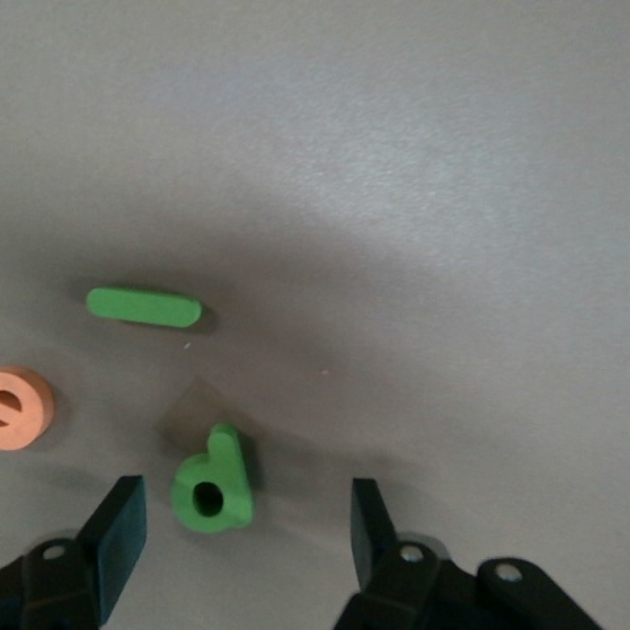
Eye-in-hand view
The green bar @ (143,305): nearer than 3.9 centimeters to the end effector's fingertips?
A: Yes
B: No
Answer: B
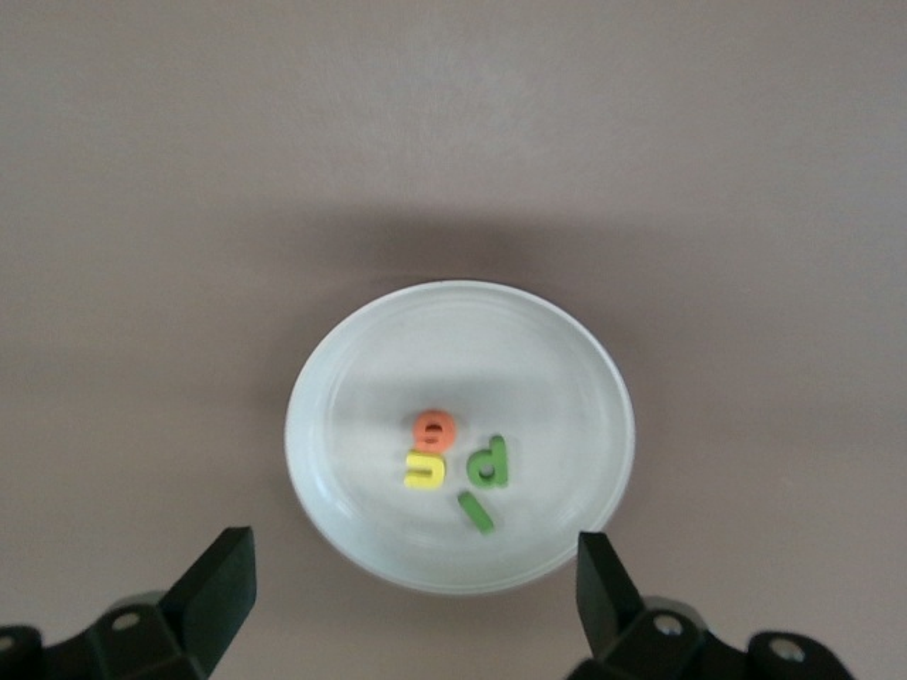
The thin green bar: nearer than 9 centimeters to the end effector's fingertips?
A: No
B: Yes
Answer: A
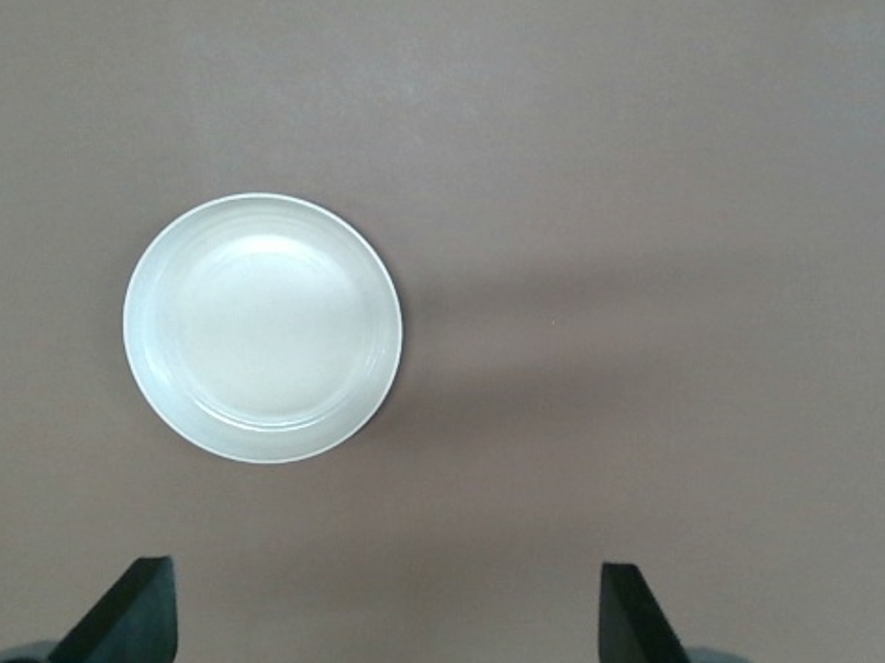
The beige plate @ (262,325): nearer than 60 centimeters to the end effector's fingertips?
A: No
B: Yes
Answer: B
